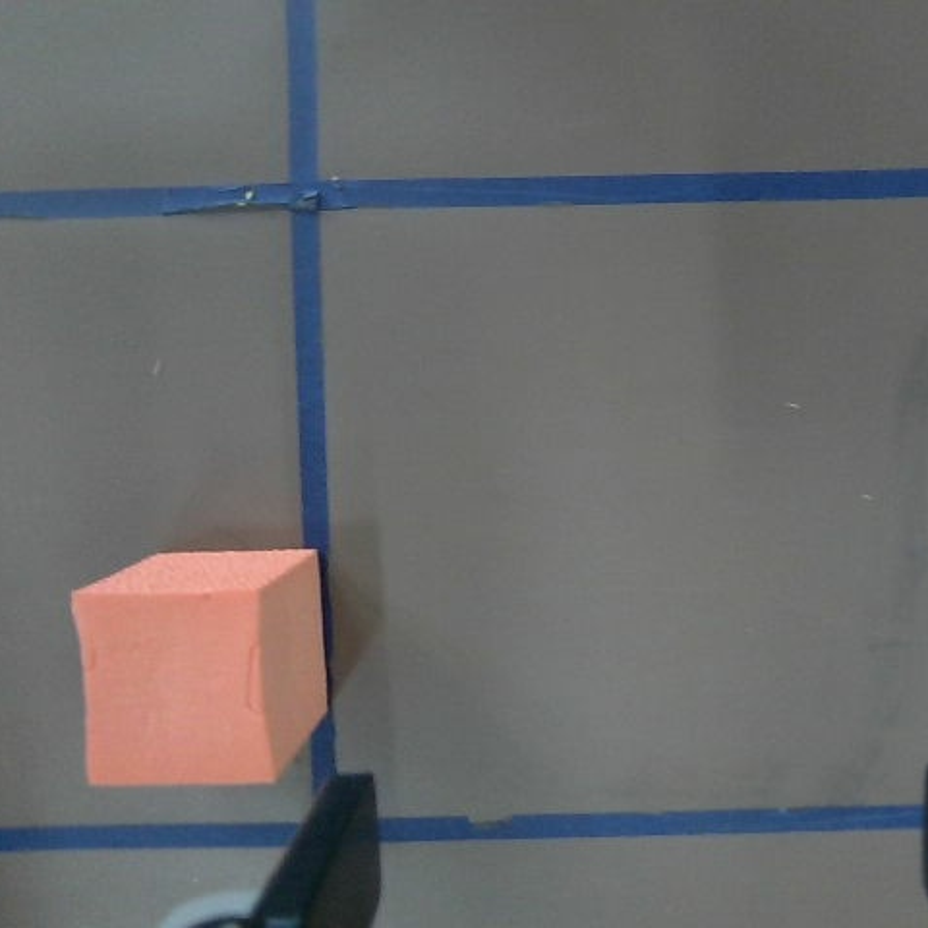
Only counting the approach direction, the orange block is forward of the fingertip plane by 4 inches.
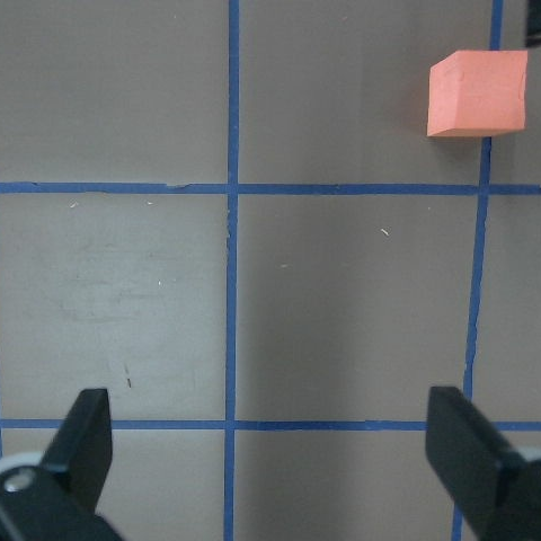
Only counting the approach direction, the orange block is forward of the fingertip plane by 12 inches.
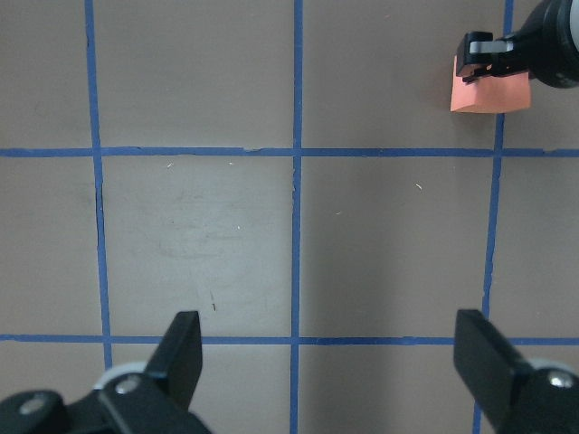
Only counting the approach direction, the orange block near (488, 89) is forward of the fingertip plane by 12 inches.
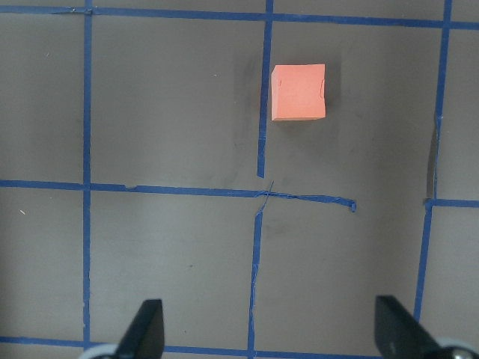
Only counting the approach direction, the orange block near (299, 93) is forward of the fingertip plane by 11 inches.
